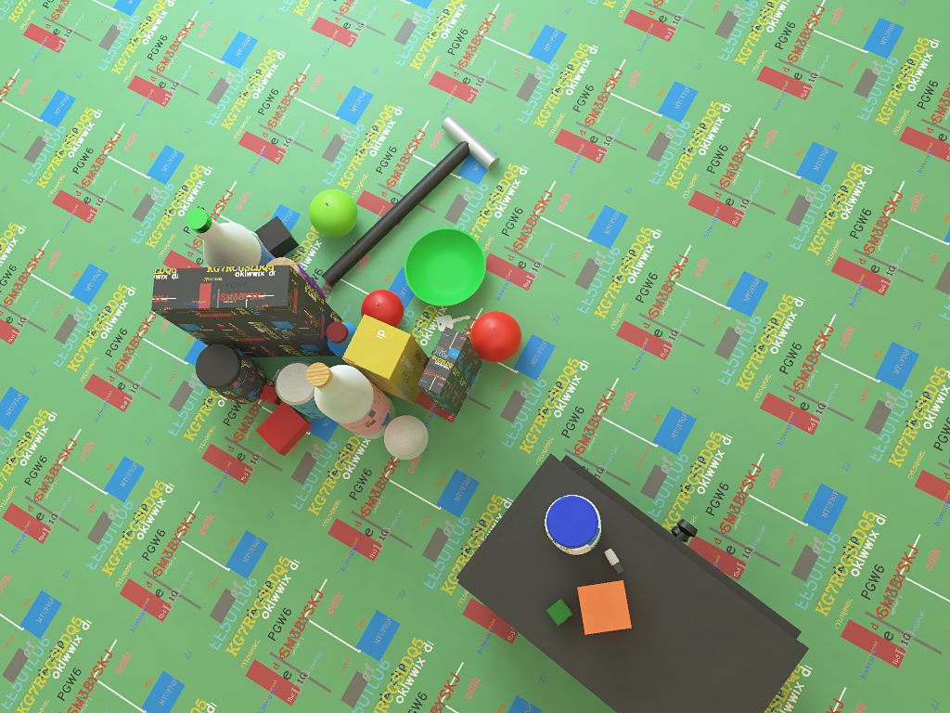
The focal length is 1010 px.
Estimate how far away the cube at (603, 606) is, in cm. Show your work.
True size ≈ 5.2 cm
Opposite edges: (600, 584), (608, 631)
Apparent size = sqrt((608 - 600)^2 + (631 - 584)^2) = 48 px
Distance from the camera = focal length * true size / apparent size = 1010 * 5.2 / 48 = 109.4 cm
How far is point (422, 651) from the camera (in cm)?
147.5
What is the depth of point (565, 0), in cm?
169.0
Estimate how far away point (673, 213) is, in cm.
158.1
